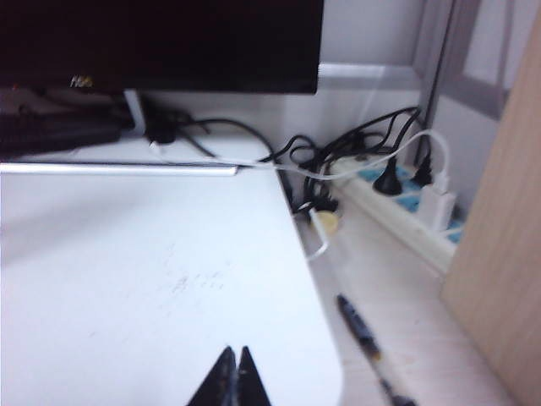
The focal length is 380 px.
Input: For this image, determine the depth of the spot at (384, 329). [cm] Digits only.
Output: 33.6
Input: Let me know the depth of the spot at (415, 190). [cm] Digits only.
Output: 49.0
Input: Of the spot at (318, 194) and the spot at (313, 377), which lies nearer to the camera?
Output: spot at (313, 377)
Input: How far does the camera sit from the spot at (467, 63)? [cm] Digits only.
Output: 54.3
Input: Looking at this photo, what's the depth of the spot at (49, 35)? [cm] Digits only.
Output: 41.1
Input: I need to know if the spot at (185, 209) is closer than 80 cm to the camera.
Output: Yes.
